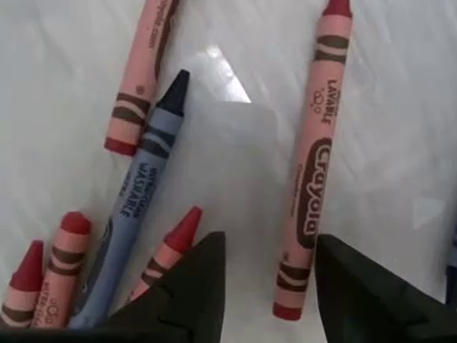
the blue crayon located at 148,164 left-right relation to gripper: Left
the pink crayon located at 335,26 alignment move from the gripper axis: Right 1 cm / up 6 cm
sensor-to-blue crayon located at 148,164 distance: 9 cm
left-right and up-down from the tool axis to the pink-red crayon located at 20,303: Left 6 cm / down 0 cm
